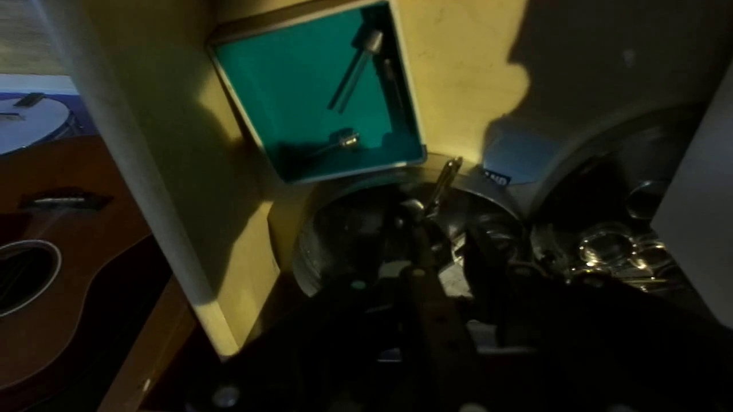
Q1. Which lies at a shorter distance from the camera: the teal-lined square box at (263,80) or the spot at (66,155)?
A1. The teal-lined square box at (263,80)

Q2. Work out how far the spot at (586,83) is from the camera's viewpoint. Report lengths in mm. Roughly is fine.
A2. Approx. 169 mm

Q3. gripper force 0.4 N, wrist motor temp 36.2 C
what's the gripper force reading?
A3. The gripper force reads 0.4 N.

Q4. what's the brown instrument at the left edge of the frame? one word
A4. Guitar

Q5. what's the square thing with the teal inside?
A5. It's a shallow open box or tray with a couple of small metal-ended items in it.

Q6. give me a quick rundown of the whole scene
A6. The camera looks into a dim, pale wooden compartment holding an open box and round containers with shiny metal items in and around them. Dark gripper parts block much of the lower middle, and strong shadows fall across the wood. Outside the compartment on the left there are musical instruments.

Q7. Out of the spot at (676,245) and the spot at (461,288), which is closer in?
A7. The spot at (676,245)

Q8. How far off is the spot at (239,228) from whoever took this picture, in mm? Roughly is fine.
A8. Approx. 196 mm

